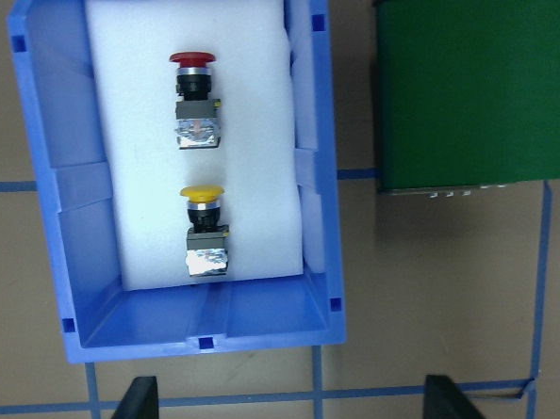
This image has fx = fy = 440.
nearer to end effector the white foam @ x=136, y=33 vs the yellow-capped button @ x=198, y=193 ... the yellow-capped button
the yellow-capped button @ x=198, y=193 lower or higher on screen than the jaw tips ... higher
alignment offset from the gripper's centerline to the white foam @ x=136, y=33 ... left: 12.1 cm; up: 19.9 cm
